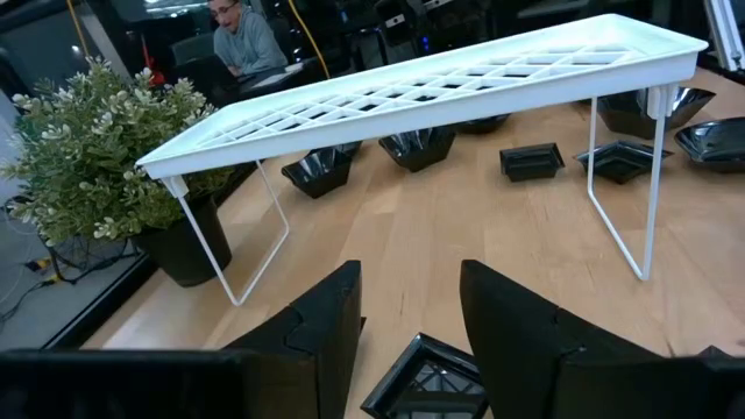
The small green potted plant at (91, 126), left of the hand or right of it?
Left.
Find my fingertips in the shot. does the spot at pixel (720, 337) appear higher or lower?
Lower.
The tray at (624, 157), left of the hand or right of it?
Right.
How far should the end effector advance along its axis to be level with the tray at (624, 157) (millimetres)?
264 mm.
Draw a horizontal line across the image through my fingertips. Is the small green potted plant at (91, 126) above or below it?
Above.
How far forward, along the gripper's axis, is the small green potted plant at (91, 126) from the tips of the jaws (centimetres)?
19.6 cm.
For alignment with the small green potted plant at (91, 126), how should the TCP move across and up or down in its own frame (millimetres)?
Left: 230 mm and up: 20 mm.
